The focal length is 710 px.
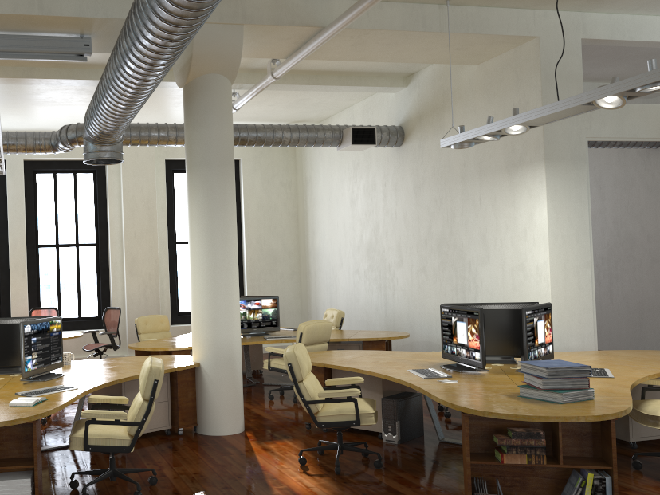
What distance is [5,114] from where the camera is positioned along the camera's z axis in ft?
36.0

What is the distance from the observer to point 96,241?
43.6ft

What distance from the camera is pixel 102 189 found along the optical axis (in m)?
13.3

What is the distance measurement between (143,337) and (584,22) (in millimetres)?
7109

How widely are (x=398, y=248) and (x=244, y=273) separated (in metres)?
4.13

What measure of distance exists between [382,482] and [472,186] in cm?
497

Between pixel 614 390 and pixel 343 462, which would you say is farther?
pixel 343 462

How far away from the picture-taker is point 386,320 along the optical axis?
38.2ft

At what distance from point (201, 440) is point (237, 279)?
168 cm

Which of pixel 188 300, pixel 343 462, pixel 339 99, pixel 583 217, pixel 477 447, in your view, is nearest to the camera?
pixel 477 447

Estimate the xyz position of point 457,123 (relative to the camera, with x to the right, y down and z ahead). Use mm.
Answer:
(1612, -1622, 9903)

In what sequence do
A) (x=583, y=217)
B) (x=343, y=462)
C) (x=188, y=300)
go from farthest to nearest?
(x=188, y=300) > (x=583, y=217) > (x=343, y=462)

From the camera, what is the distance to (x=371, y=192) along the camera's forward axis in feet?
39.4

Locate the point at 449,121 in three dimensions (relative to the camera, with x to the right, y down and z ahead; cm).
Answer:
(153, -168, 1008)

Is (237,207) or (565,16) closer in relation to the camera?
(565,16)

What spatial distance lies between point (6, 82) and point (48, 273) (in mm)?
11216

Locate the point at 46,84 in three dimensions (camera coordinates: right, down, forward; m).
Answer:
(-3.75, -2.21, 8.98)

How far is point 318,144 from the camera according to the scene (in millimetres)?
10573

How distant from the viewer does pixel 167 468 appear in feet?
19.3

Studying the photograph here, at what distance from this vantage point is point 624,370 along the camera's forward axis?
6.50m

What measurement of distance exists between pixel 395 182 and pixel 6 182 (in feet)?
22.9

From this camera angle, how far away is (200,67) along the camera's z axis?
712 centimetres

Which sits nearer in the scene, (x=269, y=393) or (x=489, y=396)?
(x=489, y=396)
